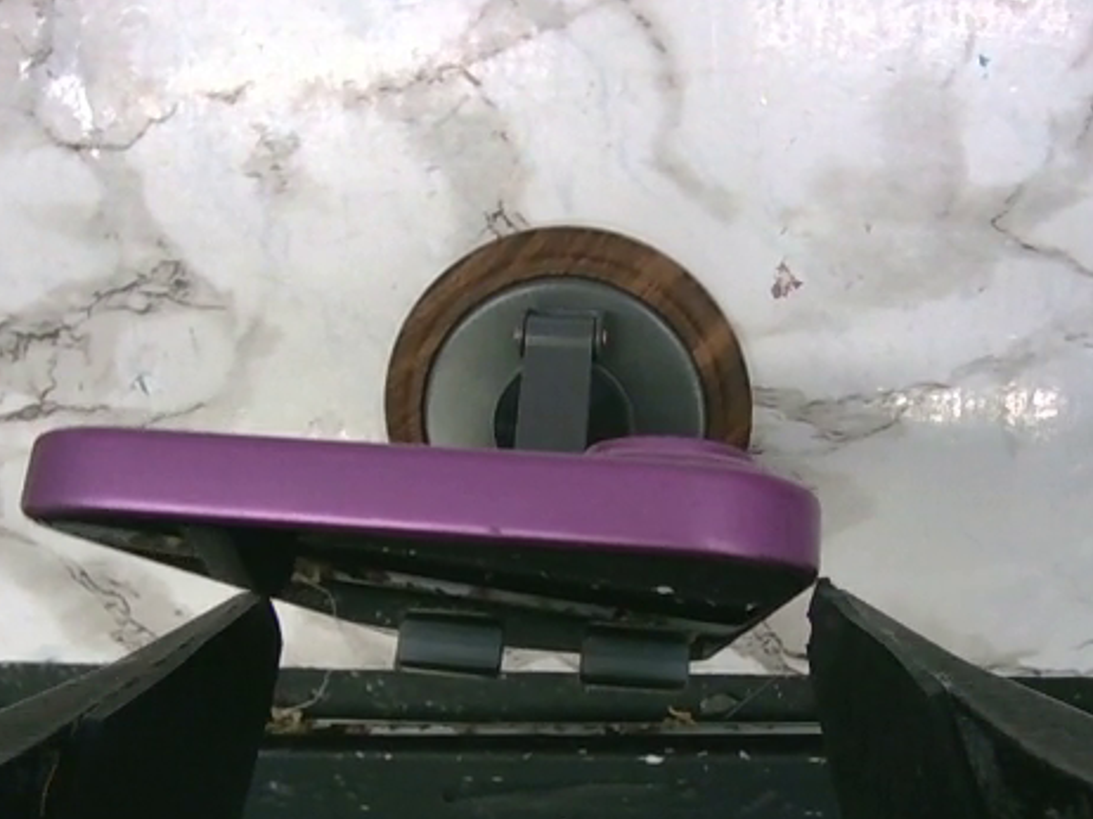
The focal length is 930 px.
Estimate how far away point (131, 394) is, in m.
0.253
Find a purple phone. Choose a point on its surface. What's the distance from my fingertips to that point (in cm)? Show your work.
Where the fingertips would meet: at (540, 618), depth ≈ 14.9 cm
Purple phone: at (670, 538), depth ≈ 7.2 cm
Forward = object depth - fingertip depth = 7.2 - 14.9 = -7.7 cm
Right of the fingertips ≈ 1.3 cm
Down from the fingertips ≈ -1.6 cm
Straight-line distance = √(forward² + right² + down²) = √((-7.7)² + 1.3² + (-1.6)²) = 8.0 cm
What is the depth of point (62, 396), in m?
0.255
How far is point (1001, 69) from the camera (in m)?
0.209
